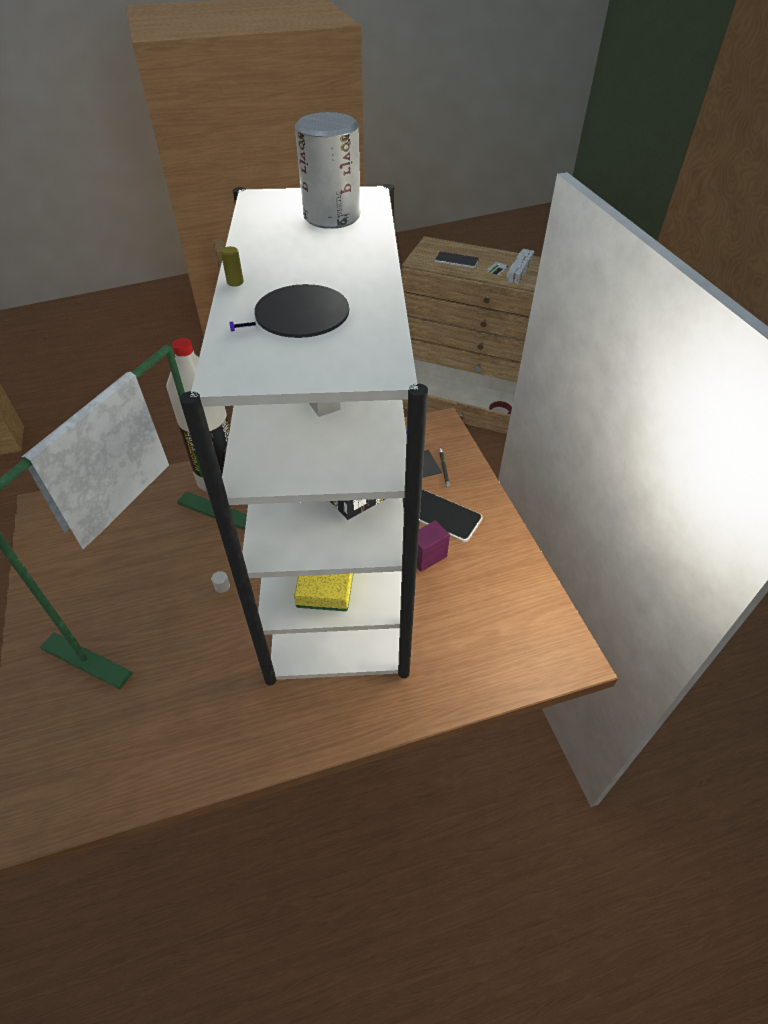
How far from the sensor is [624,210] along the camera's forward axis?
11.716 feet

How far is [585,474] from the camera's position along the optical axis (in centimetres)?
123.4

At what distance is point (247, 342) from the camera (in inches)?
24.60

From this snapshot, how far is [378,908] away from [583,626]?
2.848 ft

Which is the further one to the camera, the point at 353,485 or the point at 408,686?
the point at 408,686

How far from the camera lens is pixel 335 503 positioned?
83.0cm

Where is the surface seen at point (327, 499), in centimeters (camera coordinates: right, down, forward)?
(-6.1, -1.3, 67.7)

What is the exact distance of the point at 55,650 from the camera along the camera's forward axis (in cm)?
99.3

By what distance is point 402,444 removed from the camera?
2.372 feet

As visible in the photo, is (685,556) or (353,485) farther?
(685,556)

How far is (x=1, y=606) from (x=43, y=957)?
1000 millimetres

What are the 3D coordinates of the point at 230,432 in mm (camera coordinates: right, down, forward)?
(-179, -93, 737)

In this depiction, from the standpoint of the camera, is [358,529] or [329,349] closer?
[329,349]

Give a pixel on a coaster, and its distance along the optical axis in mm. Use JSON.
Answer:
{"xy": [301, 310], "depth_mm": 657}

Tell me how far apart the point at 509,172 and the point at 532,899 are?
3.670 m

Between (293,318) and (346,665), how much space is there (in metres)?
0.549

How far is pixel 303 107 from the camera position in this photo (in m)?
2.284

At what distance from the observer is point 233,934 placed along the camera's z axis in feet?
4.539
